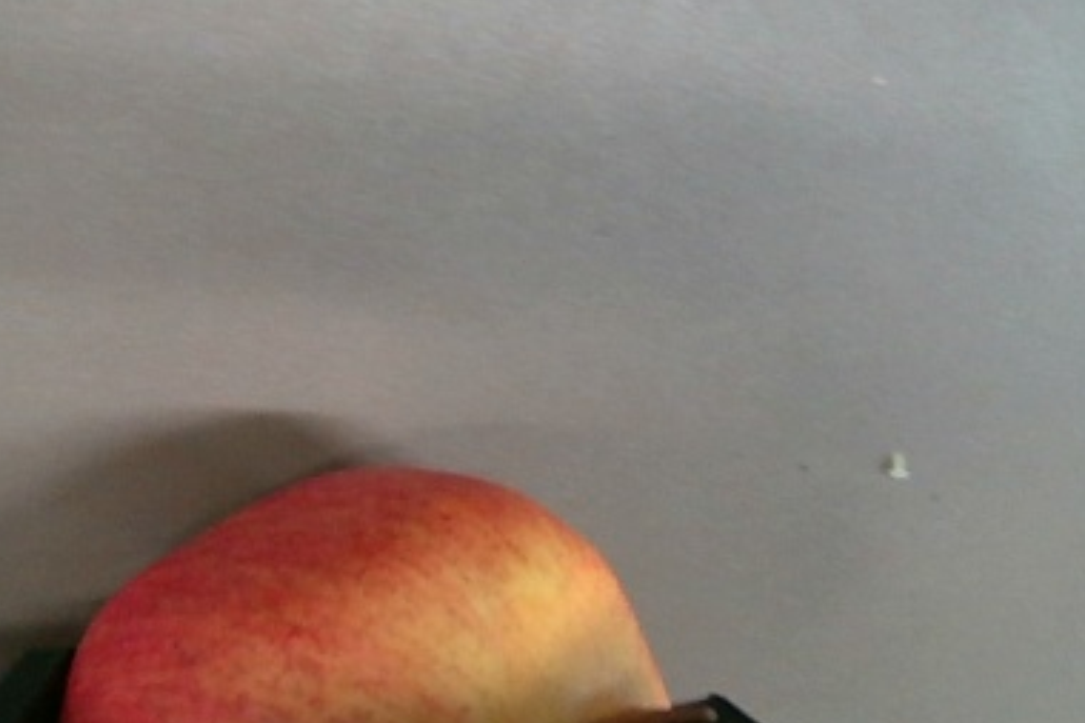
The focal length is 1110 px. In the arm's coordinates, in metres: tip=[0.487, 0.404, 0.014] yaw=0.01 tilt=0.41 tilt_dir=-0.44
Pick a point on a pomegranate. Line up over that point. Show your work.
Pomegranate: at (364, 715)
Spot straight below the gripper: (390, 667)
Offset right in the image ~ -0.015 m
Offset up in the image ~ 0.025 m (as if seen from straight overhead; perspective puts the point's pixel below the landing spot)
Image right, in the arm's axes = (cos(yaw), sin(yaw)) = (cos(0.01), sin(0.01)) = (1.000, 0.010)
Image up, in the arm's axes = (-sin(yaw), cos(yaw)) = (-0.010, 1.000)
Move = offset right * image right + offset up * image up = -0.015 * (1.000, 0.010) + 0.025 * (-0.010, 1.000) = (-0.015, 0.025) m
New position = tip + move = (0.487, 0.404) + (-0.015, 0.025) = (0.472, 0.429) m
Distance to move = sqrt((-0.015)**2 + 0.025**2) = 0.029 m
Already lined up (within 0.02 m)? 0.029 >= 0.02, so no
